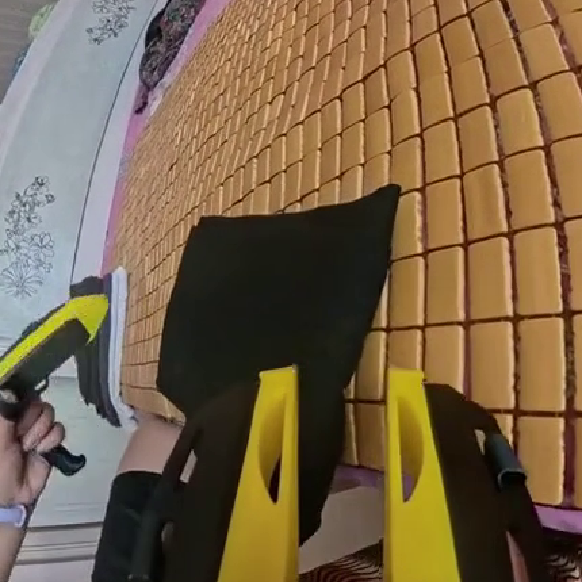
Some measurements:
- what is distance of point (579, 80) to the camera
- 16.1 centimeters
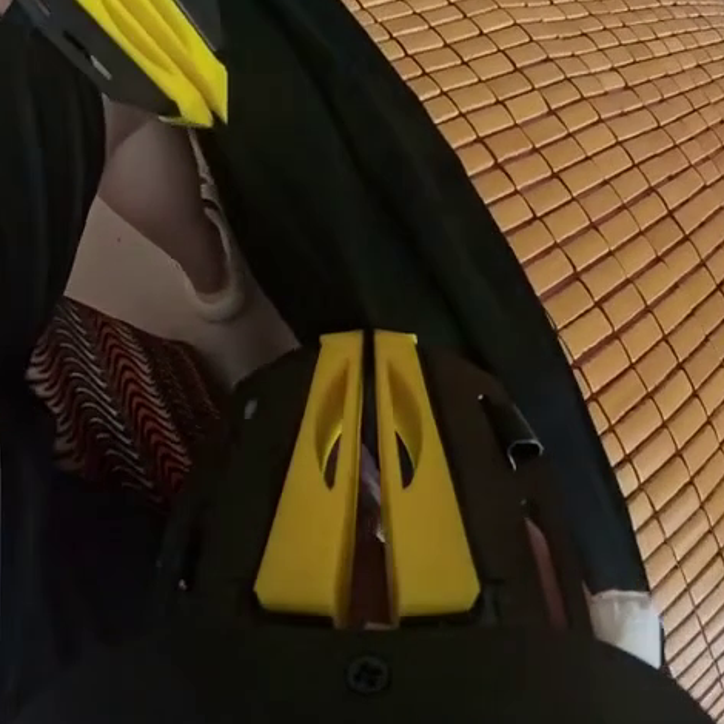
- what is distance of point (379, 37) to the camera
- 34.5 centimeters
